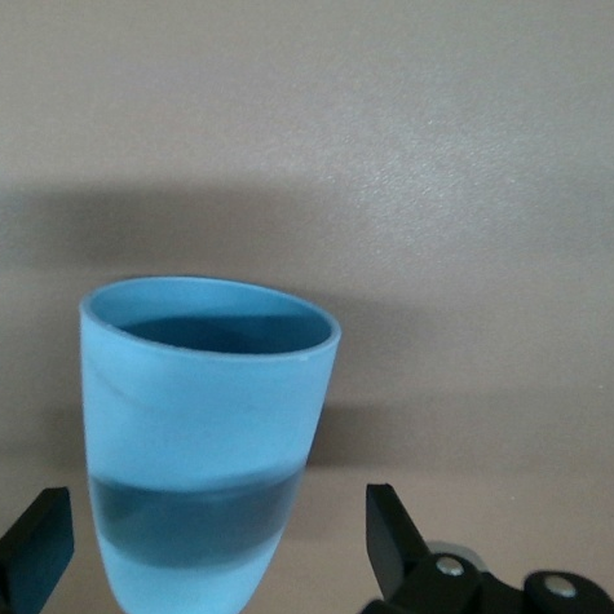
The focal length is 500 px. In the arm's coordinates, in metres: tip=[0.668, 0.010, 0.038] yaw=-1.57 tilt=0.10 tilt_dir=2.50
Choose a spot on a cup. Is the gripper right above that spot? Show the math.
Cup: at (204, 440)
Going straight down, the gripper lands at: (219, 494)
Gap right in the picture ≈ 0.000 m
Gap up in the picture ≈ 0.031 m
Picture right, in the arm's axes = (cos(yaw), sin(yaw)) = (cos(-1.57), sin(-1.57)) = (0.001, -1.000)
Picture up, in the arm's axes = (-sin(yaw), cos(yaw)) = (1.000, 0.001)
Move = gap right × picture right + gap up × picture up = 0.000 × (0.001, -1.000) + 0.031 × (1.000, 0.001) = (0.031, 0.000) m
Goal = tip + move = (0.668, 0.010) + (0.031, 0.000) = (0.699, 0.010) m
Length of the move = √(0.031² + 0.000²) = 0.031 m
Lined up (within 0.02 m)? 0.031 ≥ 0.02, so no
